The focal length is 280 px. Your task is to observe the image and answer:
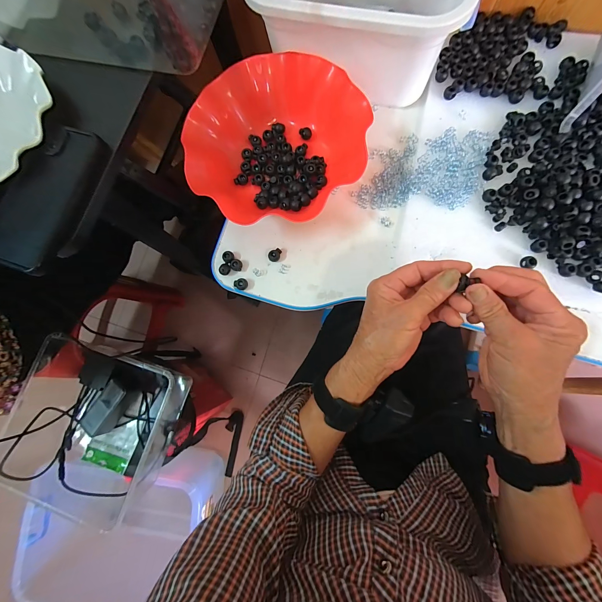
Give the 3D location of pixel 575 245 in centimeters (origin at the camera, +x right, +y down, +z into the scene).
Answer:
(31.2, -6.3, 31.4)

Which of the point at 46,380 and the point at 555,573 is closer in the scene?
the point at 555,573

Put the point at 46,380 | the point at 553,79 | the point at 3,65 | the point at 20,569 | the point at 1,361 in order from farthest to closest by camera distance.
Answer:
the point at 20,569, the point at 46,380, the point at 1,361, the point at 553,79, the point at 3,65

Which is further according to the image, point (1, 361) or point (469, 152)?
point (1, 361)

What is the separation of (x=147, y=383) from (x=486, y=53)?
84.8cm

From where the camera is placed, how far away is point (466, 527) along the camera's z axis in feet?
1.084

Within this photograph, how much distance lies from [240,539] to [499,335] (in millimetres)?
290

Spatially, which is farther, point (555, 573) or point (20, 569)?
point (20, 569)

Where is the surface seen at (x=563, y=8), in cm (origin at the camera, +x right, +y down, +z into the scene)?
(35.1, -39.2, 37.1)

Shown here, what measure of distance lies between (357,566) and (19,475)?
27.24 inches

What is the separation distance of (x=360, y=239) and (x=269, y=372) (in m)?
0.744

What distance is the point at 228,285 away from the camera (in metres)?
0.374

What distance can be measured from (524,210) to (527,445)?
0.262 meters

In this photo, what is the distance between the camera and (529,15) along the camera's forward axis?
38.0cm

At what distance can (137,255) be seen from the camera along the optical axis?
3.689 ft

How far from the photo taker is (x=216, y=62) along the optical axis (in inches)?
18.64

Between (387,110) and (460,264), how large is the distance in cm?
27.5

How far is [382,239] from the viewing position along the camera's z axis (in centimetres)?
36.4

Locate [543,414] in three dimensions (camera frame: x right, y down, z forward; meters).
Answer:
(0.198, 0.093, 0.227)

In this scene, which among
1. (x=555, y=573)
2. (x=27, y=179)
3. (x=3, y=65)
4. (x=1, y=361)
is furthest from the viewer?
(x=1, y=361)

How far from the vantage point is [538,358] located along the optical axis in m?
0.223

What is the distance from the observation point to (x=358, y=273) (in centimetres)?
35.9

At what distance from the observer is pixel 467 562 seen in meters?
0.314
